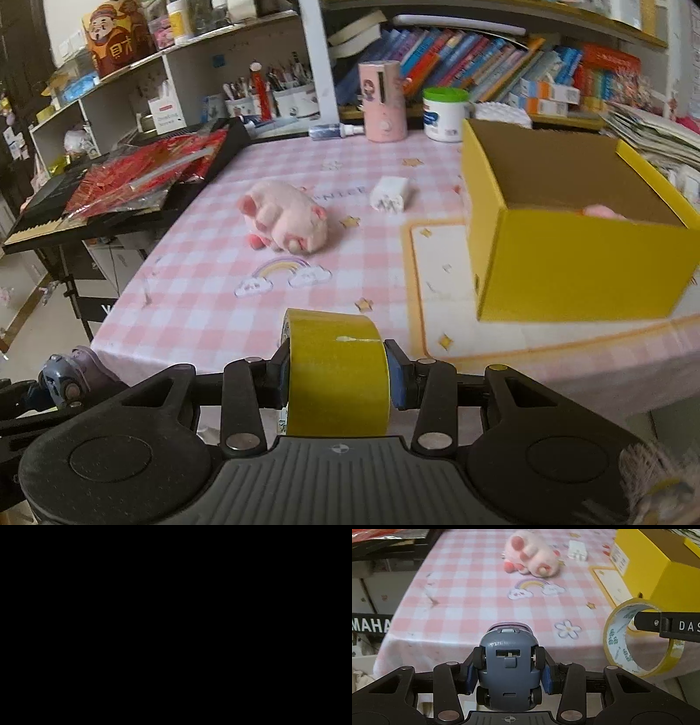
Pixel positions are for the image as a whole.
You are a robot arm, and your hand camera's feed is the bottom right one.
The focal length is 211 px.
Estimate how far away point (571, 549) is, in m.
0.474
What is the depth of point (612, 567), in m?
0.473
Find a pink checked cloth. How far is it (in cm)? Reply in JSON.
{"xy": [465, 589], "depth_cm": 36.8}
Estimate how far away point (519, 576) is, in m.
0.407
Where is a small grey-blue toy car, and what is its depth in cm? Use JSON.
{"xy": [509, 668], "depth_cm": 11.8}
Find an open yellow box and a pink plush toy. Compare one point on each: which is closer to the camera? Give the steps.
Open yellow box: pixel (665, 561), depth ≈ 27.5 cm
Pink plush toy: pixel (531, 553), depth ≈ 37.2 cm
Depths: 27.5 < 37.2
Closer to the camera: open yellow box
